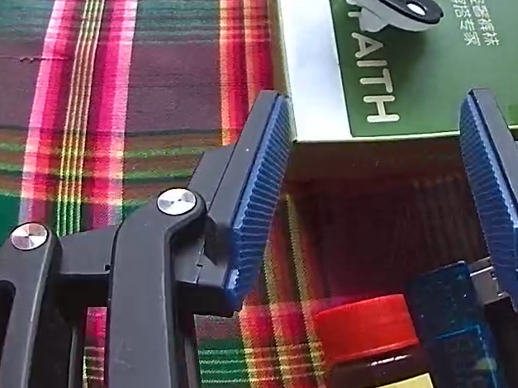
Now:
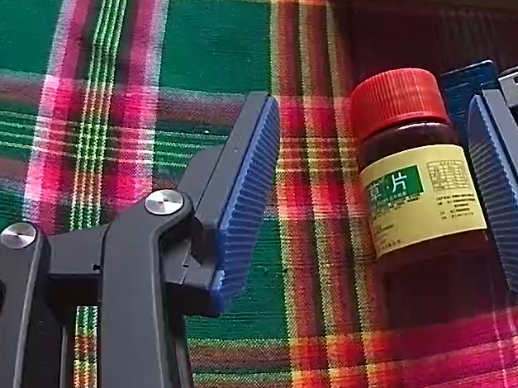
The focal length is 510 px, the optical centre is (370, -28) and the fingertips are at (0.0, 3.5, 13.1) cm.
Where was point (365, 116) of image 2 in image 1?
[331, 343]
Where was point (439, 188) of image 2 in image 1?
out of view
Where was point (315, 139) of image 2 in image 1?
[285, 347]
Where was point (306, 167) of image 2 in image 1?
[279, 375]
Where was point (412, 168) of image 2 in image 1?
out of view
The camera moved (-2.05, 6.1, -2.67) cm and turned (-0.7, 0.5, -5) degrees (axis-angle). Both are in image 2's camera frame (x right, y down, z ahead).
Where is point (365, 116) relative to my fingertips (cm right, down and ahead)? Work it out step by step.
In image 1: (331, 343)
Lens distortion: too large to triangulate
Estimated depth ≈ 14.3 cm
Right of the camera ≈ -0.1 cm
Down from the camera ≈ 4.2 cm
Offset = (right, down, depth) − fingertips = (-0.1, 4.2, 14.3) − (0.0, 3.5, 13.1) = (-0.1, 0.7, 1.2) cm
Between the fingers? maybe
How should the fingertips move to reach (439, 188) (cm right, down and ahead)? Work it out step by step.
In image 1: out of view, so can't triangulate
Estimated depth ≈ 12.2 cm
Right of the camera ≈ 1.8 cm
Down from the camera ≈ 5.6 cm
Offset = (right, down, depth) − fingertips = (1.8, 5.6, 12.2) − (0.0, 3.5, 13.1) = (1.8, 2.1, -0.9) cm
Between the fingers? maybe
